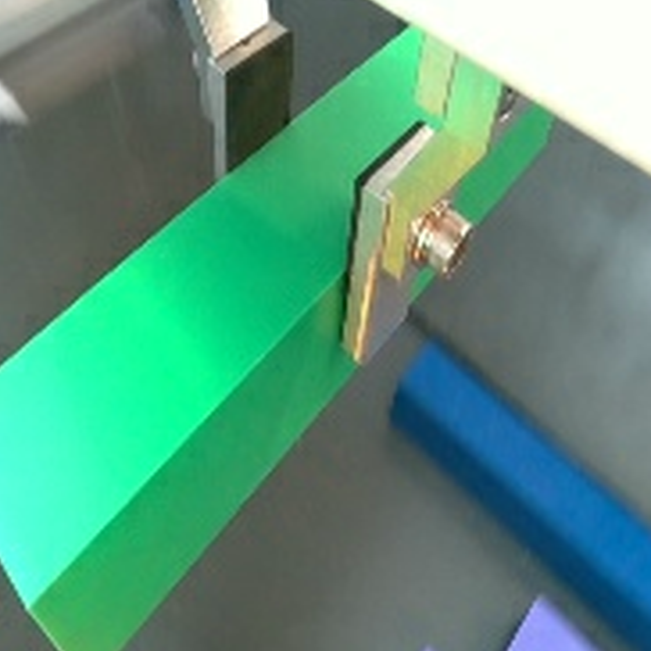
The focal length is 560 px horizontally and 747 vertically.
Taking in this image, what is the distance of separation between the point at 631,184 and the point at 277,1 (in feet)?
0.952

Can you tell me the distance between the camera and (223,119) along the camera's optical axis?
0.153m

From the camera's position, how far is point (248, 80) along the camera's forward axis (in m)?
0.153

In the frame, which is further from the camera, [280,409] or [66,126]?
[66,126]

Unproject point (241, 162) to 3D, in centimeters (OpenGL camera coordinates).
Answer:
(-2.5, 3.6, -16.6)

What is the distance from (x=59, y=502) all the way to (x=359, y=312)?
0.078m

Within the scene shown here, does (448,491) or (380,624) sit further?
(448,491)

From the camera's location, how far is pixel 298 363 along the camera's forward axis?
0.475 feet

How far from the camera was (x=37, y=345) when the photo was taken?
4.95 inches

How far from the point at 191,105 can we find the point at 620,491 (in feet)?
1.120

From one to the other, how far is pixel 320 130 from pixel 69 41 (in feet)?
2.035

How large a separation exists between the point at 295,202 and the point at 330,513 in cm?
24.7

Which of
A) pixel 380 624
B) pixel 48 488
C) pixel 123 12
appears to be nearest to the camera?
pixel 48 488

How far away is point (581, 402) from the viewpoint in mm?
401

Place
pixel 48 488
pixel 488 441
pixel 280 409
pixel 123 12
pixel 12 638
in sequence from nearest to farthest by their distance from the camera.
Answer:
1. pixel 48 488
2. pixel 280 409
3. pixel 12 638
4. pixel 488 441
5. pixel 123 12

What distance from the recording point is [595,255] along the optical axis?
40.5 cm

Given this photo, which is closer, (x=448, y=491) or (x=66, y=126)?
(x=66, y=126)

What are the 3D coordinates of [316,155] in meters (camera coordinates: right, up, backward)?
(-0.003, 0.037, -0.168)

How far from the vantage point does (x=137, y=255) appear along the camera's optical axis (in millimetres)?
142

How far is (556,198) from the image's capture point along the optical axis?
418 millimetres

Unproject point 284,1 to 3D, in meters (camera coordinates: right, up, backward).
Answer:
(-0.035, 0.203, -0.480)

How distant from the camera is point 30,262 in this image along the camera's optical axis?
297 millimetres

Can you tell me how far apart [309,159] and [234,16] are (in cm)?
3.6
